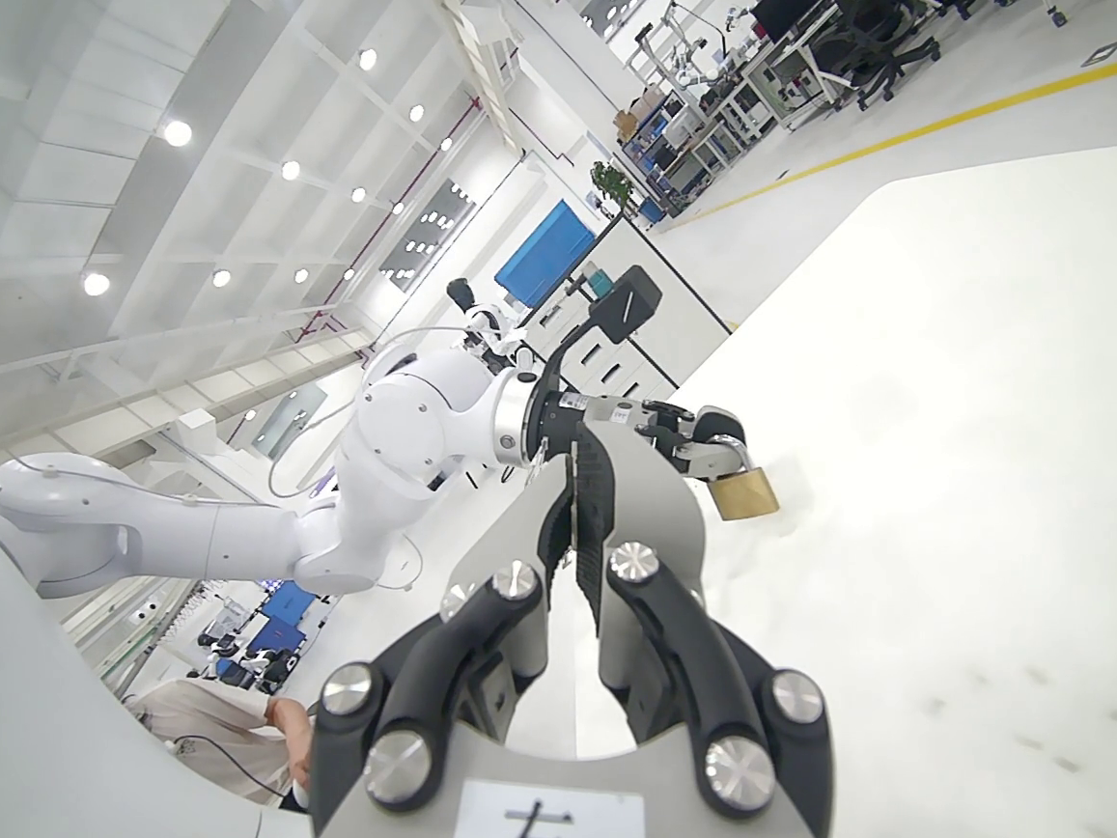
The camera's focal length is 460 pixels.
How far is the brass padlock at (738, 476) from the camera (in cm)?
31.5
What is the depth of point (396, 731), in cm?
6.2
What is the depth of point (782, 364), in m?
0.477
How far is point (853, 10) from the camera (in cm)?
285.8
